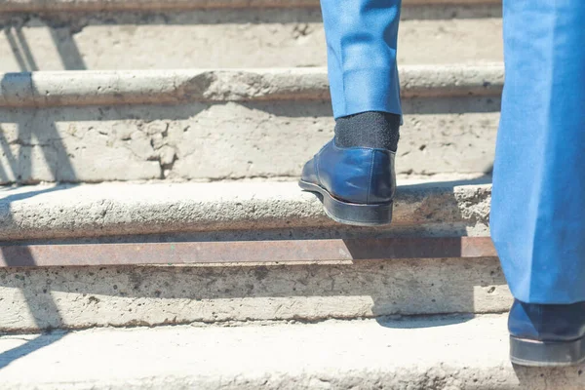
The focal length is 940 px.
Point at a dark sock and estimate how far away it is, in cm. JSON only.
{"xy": [369, 131], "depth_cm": 118.7}
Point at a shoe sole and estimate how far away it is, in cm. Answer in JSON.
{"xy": [351, 209], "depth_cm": 119.4}
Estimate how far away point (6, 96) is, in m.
1.467
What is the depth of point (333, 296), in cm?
129.6
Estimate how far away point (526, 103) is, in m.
1.079
